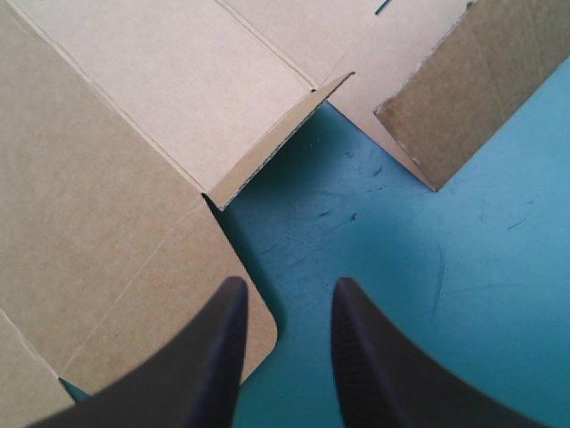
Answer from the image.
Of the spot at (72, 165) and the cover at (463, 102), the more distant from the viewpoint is the spot at (72, 165).
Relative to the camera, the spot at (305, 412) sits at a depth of 11.1 in.
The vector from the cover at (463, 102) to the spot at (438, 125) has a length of 0.7 in.
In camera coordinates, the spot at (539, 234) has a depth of 10.1 in.
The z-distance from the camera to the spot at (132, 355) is 12.1 in.
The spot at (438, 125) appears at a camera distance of 8.9 in.
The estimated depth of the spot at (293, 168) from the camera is 11.5 in.
